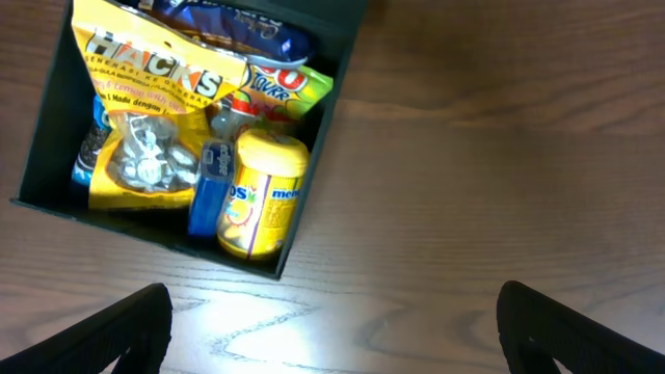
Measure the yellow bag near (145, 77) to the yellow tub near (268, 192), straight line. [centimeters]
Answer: 12.2 cm
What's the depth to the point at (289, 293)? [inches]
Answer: 12.8 in
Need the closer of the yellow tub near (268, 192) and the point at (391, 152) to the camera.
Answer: the yellow tub near (268, 192)
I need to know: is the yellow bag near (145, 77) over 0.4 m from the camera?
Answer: nope
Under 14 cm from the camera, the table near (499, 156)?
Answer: nope
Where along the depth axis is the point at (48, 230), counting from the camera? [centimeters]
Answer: 31.6 cm
